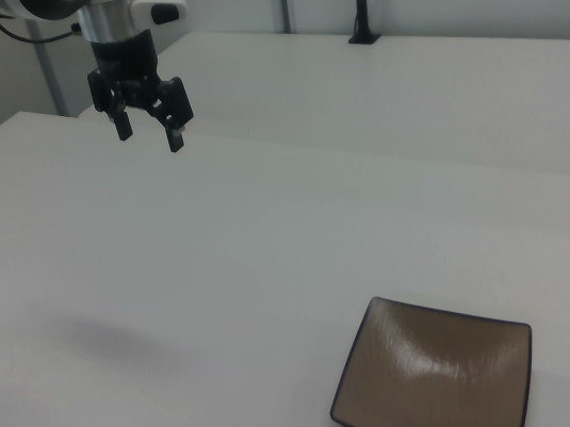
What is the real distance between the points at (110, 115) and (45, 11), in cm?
24.1
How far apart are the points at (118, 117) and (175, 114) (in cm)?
11.7
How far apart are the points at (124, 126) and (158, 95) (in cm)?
9.4
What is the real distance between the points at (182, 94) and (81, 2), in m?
0.18
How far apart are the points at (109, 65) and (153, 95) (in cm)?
6.7
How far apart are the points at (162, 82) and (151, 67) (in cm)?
2.2
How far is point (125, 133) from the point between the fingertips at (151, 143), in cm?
4.5
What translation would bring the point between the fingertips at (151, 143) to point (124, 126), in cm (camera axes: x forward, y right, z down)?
1.2, -4.0, -2.4
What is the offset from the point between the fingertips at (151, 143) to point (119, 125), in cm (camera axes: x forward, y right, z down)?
0.4, -4.5, -2.5
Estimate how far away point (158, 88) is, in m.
0.81
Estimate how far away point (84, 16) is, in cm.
74.8
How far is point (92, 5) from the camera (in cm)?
73.4
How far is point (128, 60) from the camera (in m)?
0.78
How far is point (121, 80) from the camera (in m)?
0.79
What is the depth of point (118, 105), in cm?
85.9
